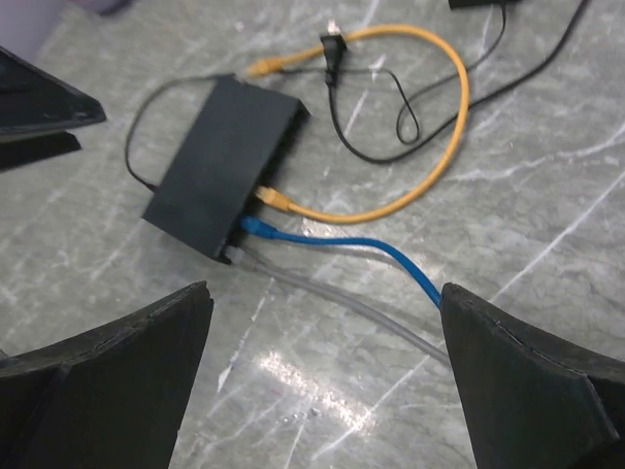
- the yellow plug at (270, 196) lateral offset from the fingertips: left 5cm
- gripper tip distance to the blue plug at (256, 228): 21cm
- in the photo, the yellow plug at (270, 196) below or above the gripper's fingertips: above
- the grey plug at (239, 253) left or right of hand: left
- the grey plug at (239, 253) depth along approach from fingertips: 13cm
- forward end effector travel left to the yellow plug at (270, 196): 17cm
